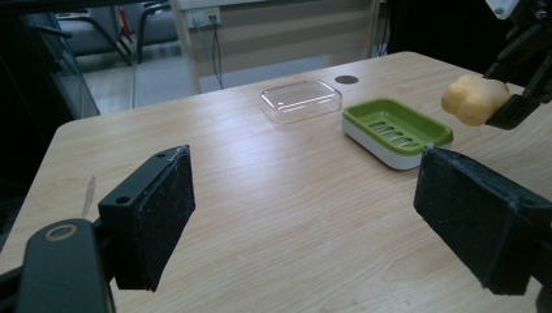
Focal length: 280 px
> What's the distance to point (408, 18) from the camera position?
Its depth is about 118.6 centimetres.
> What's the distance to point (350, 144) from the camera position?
Its depth is about 40.0 centimetres.
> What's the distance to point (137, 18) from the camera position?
Its depth is about 230.6 centimetres.
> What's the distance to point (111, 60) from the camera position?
Its depth is about 286.4 centimetres.
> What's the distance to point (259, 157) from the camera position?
Its depth is about 39.0 centimetres.
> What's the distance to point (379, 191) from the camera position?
Its depth is about 32.3 centimetres.
